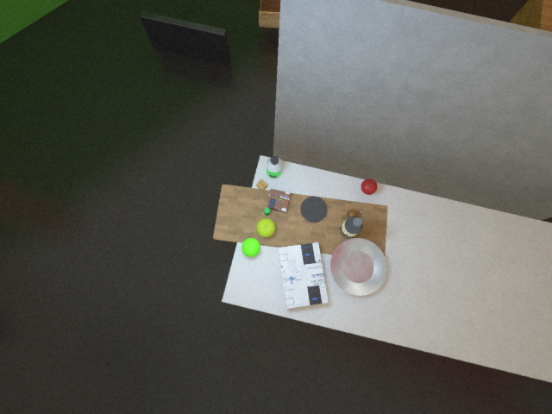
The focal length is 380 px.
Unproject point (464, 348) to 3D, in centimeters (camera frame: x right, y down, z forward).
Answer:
(67.7, 50.7, 135.7)

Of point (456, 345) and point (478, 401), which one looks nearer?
point (456, 345)

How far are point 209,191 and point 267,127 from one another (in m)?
0.587

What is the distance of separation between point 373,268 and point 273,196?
46.3cm

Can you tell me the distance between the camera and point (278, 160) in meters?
1.352

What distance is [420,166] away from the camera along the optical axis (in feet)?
6.674

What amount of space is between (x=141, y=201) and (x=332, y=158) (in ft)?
4.033

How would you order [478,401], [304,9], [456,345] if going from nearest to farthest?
[304,9]
[456,345]
[478,401]

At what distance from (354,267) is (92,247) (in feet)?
5.576

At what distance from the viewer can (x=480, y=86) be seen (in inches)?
51.33

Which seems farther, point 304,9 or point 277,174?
point 277,174

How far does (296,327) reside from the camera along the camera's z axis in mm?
2257

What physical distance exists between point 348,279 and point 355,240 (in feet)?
0.481

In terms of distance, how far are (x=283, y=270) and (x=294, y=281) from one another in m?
0.057

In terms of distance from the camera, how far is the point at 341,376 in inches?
86.61

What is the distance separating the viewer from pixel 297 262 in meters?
1.383

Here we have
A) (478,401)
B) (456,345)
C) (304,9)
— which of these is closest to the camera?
(304,9)

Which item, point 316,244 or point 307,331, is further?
point 307,331

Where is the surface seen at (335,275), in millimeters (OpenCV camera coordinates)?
(221, 252, 1390)

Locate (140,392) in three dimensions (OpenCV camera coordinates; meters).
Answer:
(-0.775, 1.060, 2.153)

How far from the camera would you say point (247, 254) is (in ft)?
4.471

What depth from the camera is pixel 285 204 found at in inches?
56.39

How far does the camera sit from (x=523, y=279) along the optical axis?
141.9 centimetres
